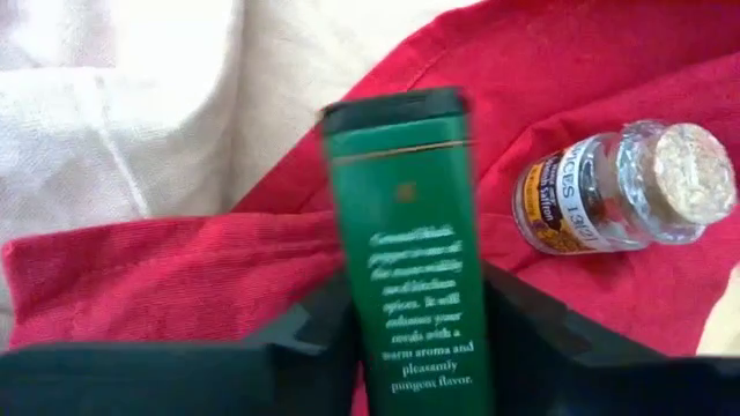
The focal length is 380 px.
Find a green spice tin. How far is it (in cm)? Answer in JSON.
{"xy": [405, 247], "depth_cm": 7.6}
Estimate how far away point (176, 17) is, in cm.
10.6
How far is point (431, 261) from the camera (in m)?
0.08
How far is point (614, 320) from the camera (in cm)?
13.5
